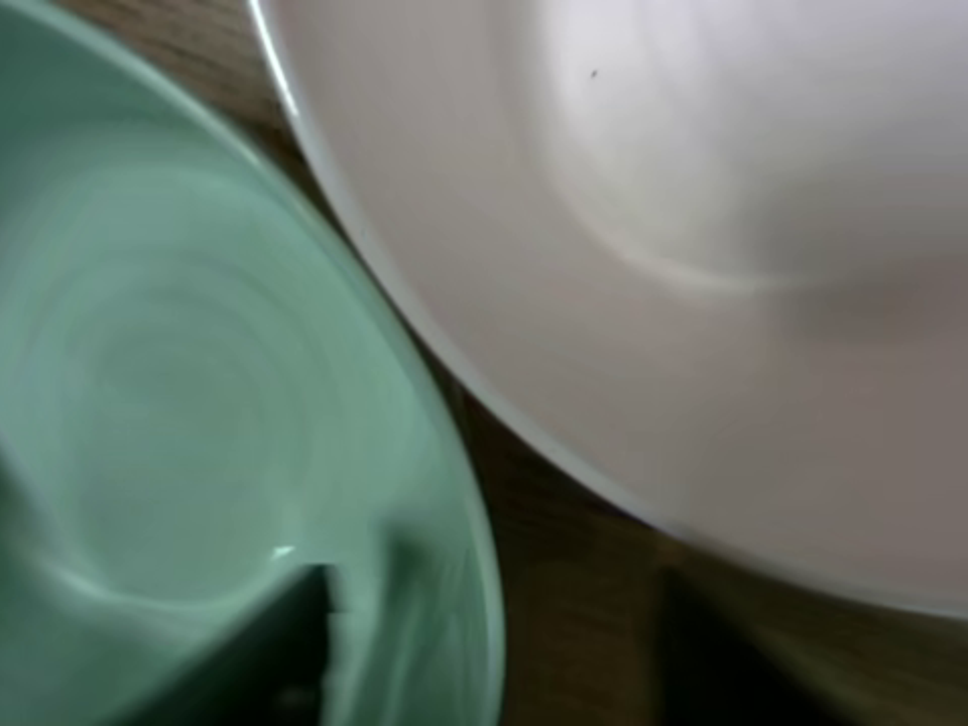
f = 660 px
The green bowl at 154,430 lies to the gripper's left.
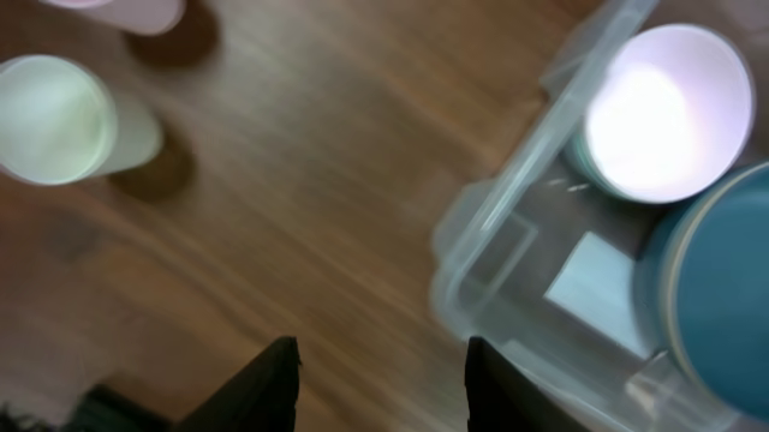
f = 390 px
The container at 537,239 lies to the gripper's right.
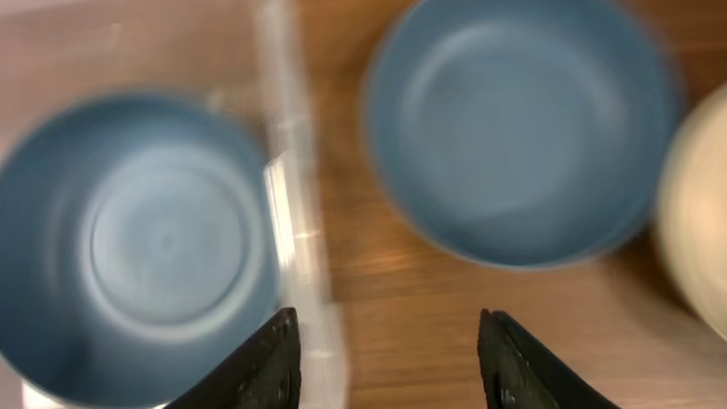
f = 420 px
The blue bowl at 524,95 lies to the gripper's right.
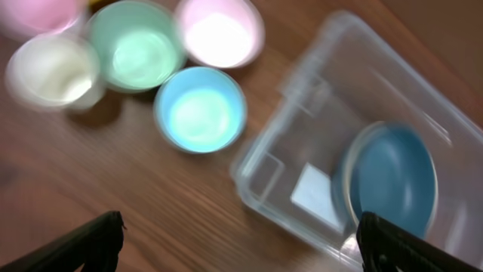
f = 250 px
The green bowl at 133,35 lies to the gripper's left.
